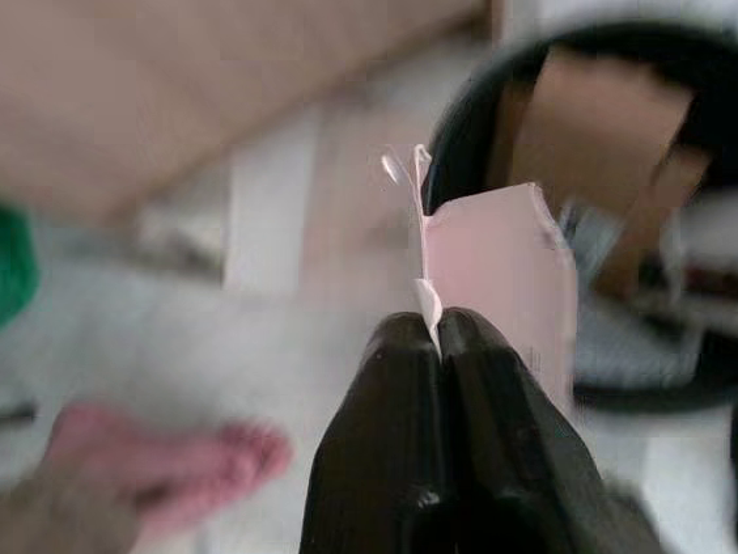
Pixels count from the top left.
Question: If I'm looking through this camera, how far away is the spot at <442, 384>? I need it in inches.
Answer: Estimated at 2.8 inches.

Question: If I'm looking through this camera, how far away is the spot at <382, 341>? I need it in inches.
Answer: Estimated at 3.1 inches.

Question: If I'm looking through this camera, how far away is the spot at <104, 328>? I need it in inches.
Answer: Estimated at 32.2 inches.

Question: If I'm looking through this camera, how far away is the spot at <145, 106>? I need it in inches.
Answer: Estimated at 20.6 inches.

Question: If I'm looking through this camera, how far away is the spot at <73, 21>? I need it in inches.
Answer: Estimated at 16.0 inches.

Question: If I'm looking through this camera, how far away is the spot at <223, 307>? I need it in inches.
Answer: Estimated at 28.5 inches.

